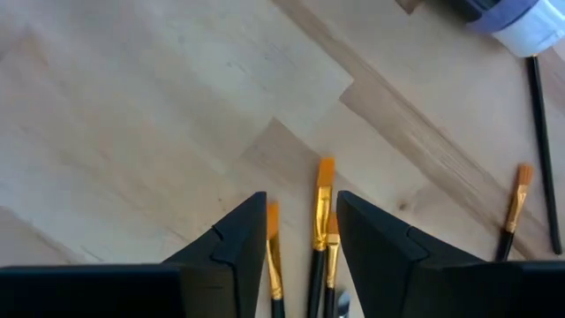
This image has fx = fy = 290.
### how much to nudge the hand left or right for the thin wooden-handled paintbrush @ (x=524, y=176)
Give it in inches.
5.4 in to the right

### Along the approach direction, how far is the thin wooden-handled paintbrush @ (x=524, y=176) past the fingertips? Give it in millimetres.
61 mm

